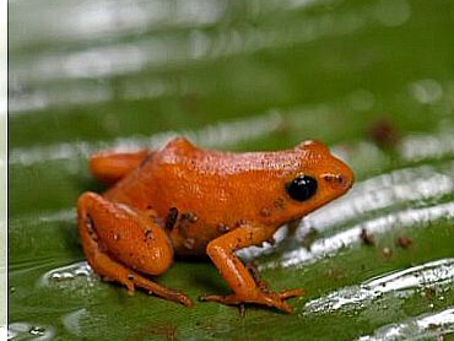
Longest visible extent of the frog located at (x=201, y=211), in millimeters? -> about 24 millimeters
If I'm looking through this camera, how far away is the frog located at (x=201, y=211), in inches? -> about 5.0 inches
